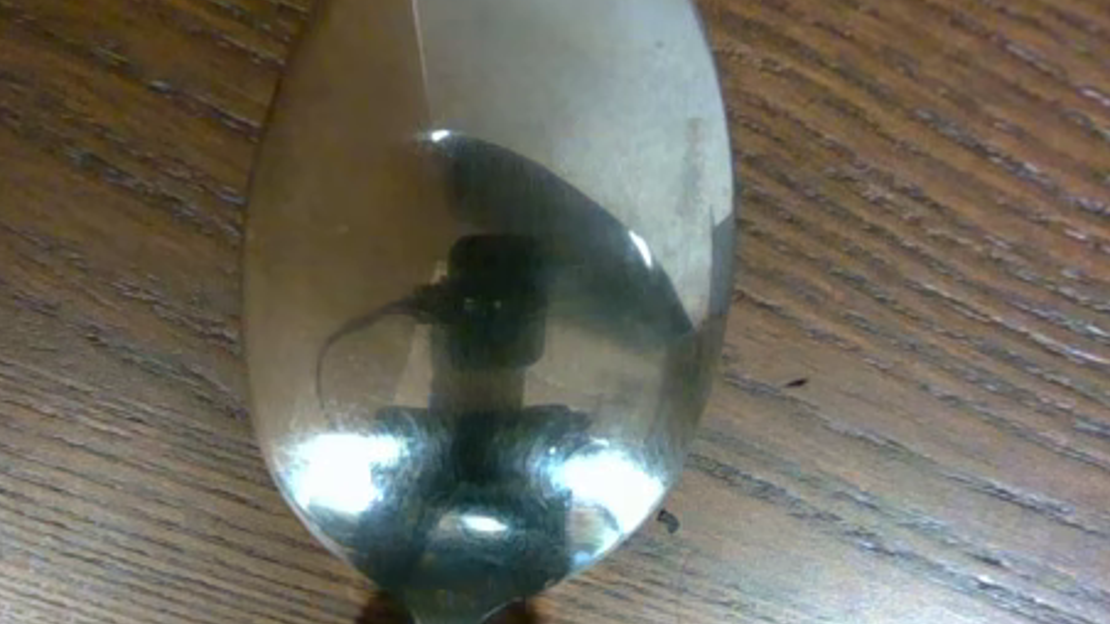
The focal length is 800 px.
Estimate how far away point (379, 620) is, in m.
0.094
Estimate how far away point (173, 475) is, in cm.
8.9
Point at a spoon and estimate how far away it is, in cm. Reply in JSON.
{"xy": [487, 229], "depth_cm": 6.9}
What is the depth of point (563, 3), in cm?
6.5
